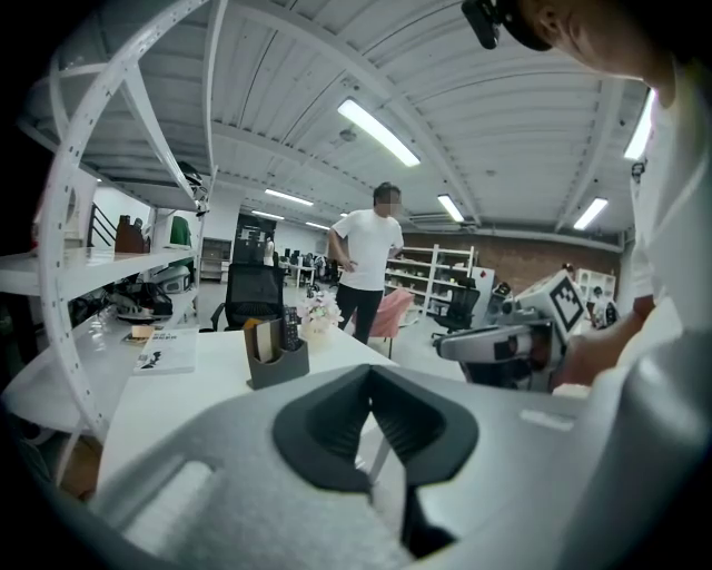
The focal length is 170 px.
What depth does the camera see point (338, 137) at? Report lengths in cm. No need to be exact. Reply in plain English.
Looking through the camera, point (338, 137) is about 201cm away.
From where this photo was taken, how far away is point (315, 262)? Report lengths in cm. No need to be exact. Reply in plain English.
The distance between the lens and point (315, 262) is 541cm.
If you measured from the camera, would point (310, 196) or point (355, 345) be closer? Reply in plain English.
When point (310, 196) and point (355, 345) are compared by distance to the camera, the closer is point (355, 345).
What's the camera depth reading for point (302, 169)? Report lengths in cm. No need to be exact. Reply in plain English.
From the viewpoint of this photo, point (302, 169) is 299cm away.
